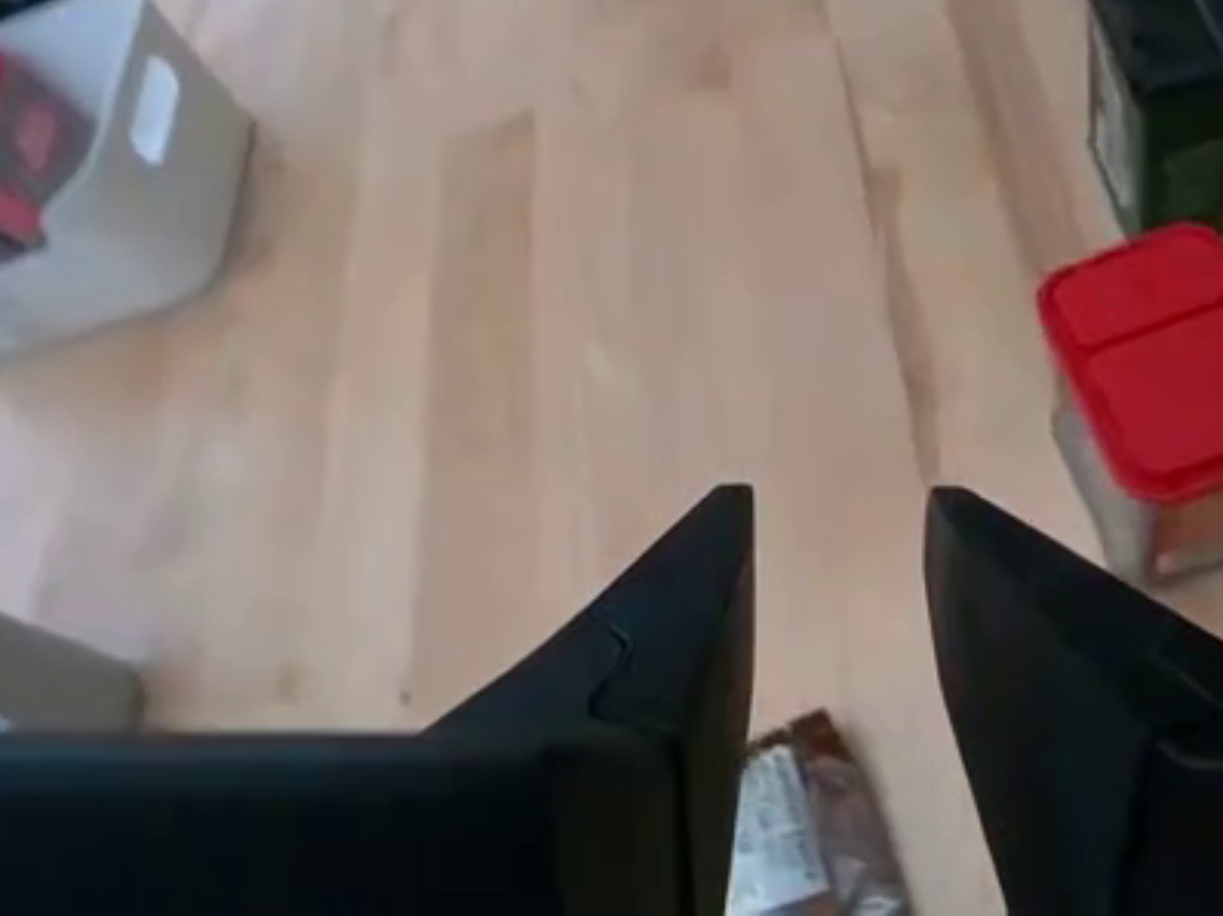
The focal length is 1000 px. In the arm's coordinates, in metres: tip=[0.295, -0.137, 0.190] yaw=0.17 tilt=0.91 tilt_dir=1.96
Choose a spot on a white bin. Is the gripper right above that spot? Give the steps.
White bin: at (136, 219)
Spot straight below the gripper: (973, 790)
Offset right in the image ≈ -0.329 m
Offset up in the image ≈ 0.235 m
Image right, in the arm's axes = (cos(yaw), sin(yaw)) = (cos(0.17), sin(0.17)) = (0.986, 0.169)
Image up, in the arm's axes = (-sin(yaw), cos(yaw)) = (-0.169, 0.986)
Move = offset right × image right + offset up × image up = -0.329 × (0.986, 0.169) + 0.235 × (-0.169, 0.986) = (-0.364, 0.176) m
Goal = tip + move = (0.295, -0.137) + (-0.364, 0.176) = (-0.069, 0.039) m
Length of the move = √((-0.364)² + 0.176²) = 0.404 m
Lined up (within 0.02 m)? 0.404 ≥ 0.02, so no
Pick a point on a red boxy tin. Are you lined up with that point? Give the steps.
Red boxy tin: at (1187, 404)
Spot straight below the gripper: (973, 790)
Offset right in the image ≈ 0.061 m
Offset up in the image ≈ 0.067 m
Image right, in the arm's axes = (cos(yaw), sin(yaw)) = (cos(0.17), sin(0.17)) = (0.986, 0.169)
Image up, in the arm's axes = (-sin(yaw), cos(yaw)) = (-0.169, 0.986)
Move = offset right × image right + offset up × image up = 0.061 × (0.986, 0.169) + 0.067 × (-0.169, 0.986) = (0.049, 0.076) m
Goal = tip + move = (0.295, -0.137) + (0.049, 0.076) = (0.344, -0.061) m
Length of the move = √(0.049² + 0.076²) = 0.090 m
Lined up (within 0.02 m)? 0.090 ≥ 0.02, so no
